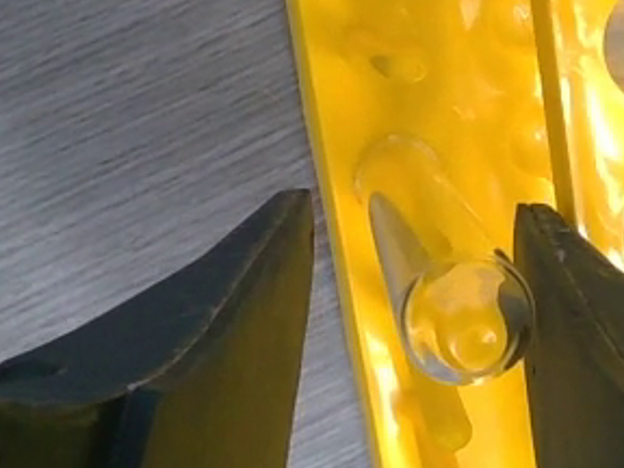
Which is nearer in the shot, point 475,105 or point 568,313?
point 568,313

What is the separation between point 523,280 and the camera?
0.426 ft

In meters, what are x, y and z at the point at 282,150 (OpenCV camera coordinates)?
(-0.007, -0.022, 0.222)

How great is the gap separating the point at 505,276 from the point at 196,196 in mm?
117

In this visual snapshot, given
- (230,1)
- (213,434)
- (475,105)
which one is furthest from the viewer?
(230,1)

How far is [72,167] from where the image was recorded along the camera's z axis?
0.221 metres

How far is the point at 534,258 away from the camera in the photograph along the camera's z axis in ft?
0.413

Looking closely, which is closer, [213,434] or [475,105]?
[213,434]

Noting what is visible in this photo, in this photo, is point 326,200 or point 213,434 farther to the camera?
point 326,200

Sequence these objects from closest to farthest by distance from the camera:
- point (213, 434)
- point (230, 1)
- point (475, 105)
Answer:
point (213, 434)
point (475, 105)
point (230, 1)

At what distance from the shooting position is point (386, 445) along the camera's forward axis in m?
0.231

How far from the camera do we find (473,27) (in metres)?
0.185

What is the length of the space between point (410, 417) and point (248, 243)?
117mm

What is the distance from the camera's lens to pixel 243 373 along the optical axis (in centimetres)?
10.6

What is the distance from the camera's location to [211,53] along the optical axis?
0.214m

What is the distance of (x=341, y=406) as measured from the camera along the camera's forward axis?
24.4 centimetres

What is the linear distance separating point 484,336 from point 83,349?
0.057m

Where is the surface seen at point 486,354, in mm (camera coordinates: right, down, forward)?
(25, 17, 122)

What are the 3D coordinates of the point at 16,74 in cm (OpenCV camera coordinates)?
(-7.1, -3.9, 21.4)

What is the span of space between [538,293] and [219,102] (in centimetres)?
11.7

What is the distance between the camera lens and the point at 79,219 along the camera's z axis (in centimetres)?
22.5

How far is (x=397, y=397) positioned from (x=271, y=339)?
110mm

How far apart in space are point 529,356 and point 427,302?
0.021 metres
